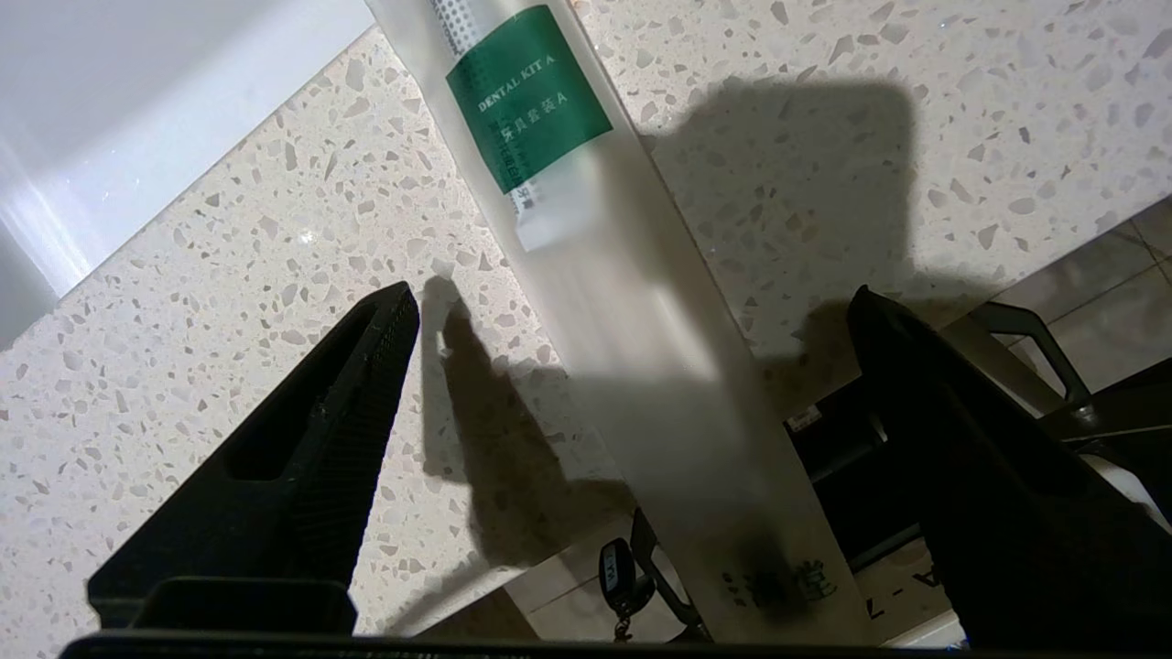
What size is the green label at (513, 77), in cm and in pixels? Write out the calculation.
Actual size ≈ 2.8 cm
Opposite edges: (490, 34), (556, 159)
Size in the image = √((556 − 490)² + (159 − 34)²) = 141 px
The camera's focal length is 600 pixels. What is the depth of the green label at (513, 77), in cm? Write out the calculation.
Depth = focal length × actual size ÷ size in the image = 600 × 2.8 ÷ 141 = 11.9 cm
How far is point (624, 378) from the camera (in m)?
0.125
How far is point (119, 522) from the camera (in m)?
0.166
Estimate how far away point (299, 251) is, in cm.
14.5
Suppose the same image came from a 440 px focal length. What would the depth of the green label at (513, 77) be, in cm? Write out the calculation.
Depth = focal length × actual size ÷ size in the image = 440 × 2.8 ÷ 141 = 8.7 cm
